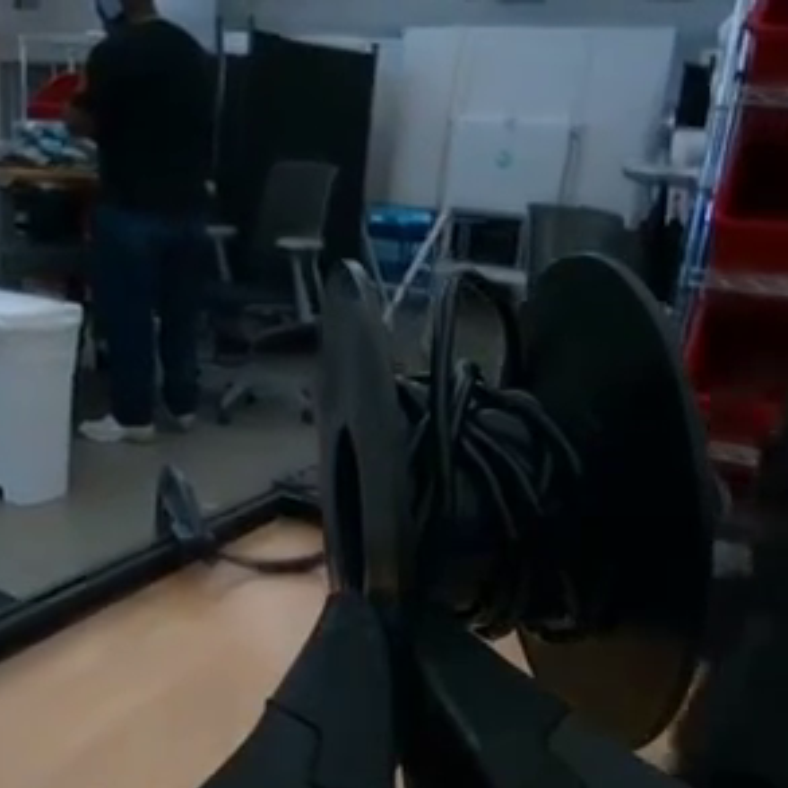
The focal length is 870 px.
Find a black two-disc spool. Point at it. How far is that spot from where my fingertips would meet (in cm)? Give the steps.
Where the fingertips would meet: pixel (409, 643), depth ≈ 11.0 cm
Black two-disc spool: pixel (517, 493), depth ≈ 12.3 cm
Forward = object depth − fingertip depth = 12.3 − 11.0 = 1.3 cm
Right of the fingertips ≈ 1.7 cm
Down from the fingertips ≈ -1.9 cm
Distance = √(forward² + right² + down²) = √(1.3² + 1.7² + (-1.9)²) = 2.9 cm
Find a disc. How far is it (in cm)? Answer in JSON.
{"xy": [361, 426], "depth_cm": 12.3}
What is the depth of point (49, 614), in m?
0.487
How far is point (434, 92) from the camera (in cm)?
481.5
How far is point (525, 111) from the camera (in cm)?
463.1
